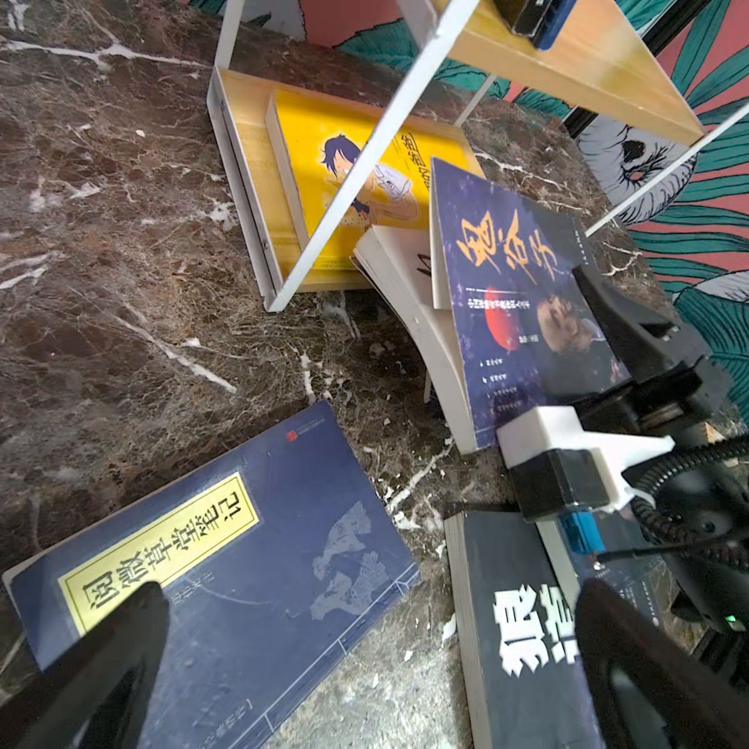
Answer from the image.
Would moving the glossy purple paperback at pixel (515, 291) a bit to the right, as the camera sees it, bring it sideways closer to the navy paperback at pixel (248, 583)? no
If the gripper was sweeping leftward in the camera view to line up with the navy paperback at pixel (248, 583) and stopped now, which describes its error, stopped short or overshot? stopped short
